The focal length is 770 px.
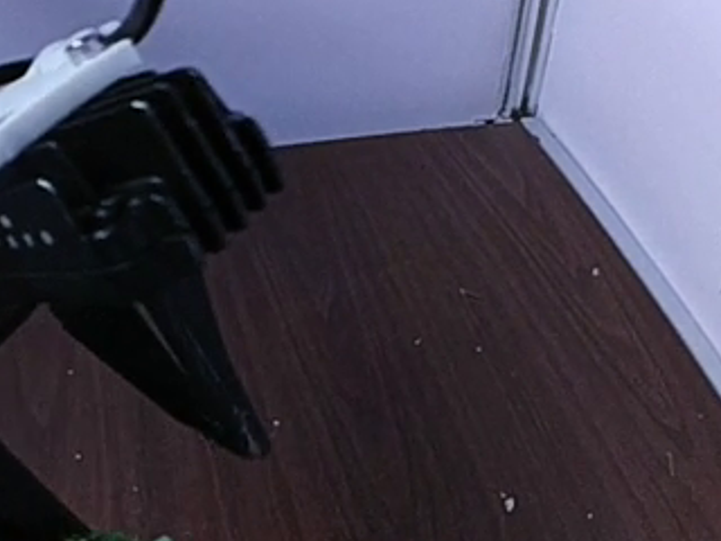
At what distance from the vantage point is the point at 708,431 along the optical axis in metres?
0.455

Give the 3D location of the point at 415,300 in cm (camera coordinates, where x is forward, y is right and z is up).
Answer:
(52.2, 3.8, -2.1)

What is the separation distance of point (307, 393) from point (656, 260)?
30.9cm

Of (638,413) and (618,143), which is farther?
(618,143)

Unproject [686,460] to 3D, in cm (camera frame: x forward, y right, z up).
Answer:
(43.7, 20.4, -11.6)

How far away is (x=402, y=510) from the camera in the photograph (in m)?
0.403

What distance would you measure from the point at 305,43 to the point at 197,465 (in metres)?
0.392

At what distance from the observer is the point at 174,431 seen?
1.404ft

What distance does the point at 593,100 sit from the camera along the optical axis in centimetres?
64.2

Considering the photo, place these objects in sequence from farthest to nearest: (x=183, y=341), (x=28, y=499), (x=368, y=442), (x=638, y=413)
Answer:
(x=638, y=413) > (x=368, y=442) > (x=183, y=341) > (x=28, y=499)

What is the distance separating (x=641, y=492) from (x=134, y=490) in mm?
292

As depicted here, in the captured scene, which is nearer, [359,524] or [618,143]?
[359,524]

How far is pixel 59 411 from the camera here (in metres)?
0.429

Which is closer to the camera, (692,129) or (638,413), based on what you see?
(638,413)

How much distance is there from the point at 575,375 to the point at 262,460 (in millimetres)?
209

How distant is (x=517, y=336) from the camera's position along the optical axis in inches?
19.81

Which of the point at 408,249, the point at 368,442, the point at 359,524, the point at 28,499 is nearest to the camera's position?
the point at 28,499

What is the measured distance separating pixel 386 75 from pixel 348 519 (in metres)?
0.434

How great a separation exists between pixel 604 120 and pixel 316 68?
0.848 feet

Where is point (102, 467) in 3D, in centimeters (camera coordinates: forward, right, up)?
(40.4, -14.4, -11.2)

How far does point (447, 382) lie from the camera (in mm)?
471

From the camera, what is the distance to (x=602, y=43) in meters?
0.613

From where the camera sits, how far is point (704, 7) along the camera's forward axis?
48.2 centimetres
